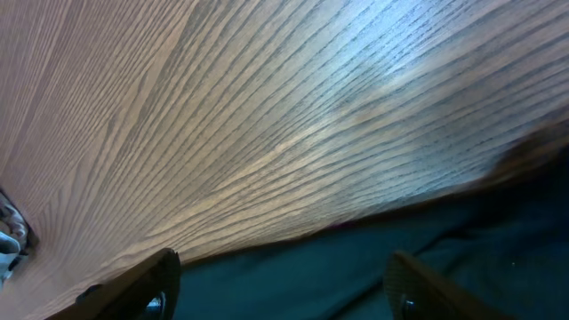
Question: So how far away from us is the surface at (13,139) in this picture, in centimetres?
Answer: 40.0 centimetres

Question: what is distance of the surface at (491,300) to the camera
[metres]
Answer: 0.188 metres

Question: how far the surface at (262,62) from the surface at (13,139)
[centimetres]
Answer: 41.5 centimetres

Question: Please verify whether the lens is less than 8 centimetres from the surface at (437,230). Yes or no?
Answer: no

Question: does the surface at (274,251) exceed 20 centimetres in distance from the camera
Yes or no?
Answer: yes

